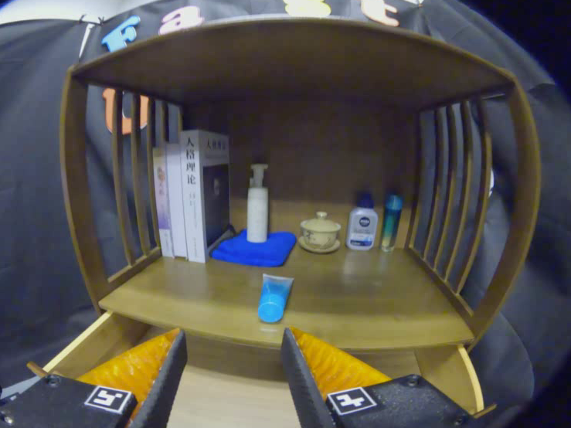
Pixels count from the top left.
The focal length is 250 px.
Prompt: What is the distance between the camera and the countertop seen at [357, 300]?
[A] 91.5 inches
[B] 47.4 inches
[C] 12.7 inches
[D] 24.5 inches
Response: C

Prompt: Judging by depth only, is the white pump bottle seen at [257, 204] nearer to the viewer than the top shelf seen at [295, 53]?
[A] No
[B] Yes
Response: A

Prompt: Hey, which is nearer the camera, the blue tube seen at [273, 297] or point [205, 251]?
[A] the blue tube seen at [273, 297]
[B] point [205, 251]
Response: A

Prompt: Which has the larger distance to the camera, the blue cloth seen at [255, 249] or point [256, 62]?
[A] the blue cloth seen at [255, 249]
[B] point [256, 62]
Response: A

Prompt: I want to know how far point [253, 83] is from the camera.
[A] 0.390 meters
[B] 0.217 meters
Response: A

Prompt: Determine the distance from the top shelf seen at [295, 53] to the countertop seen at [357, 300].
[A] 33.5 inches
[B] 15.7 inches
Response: B

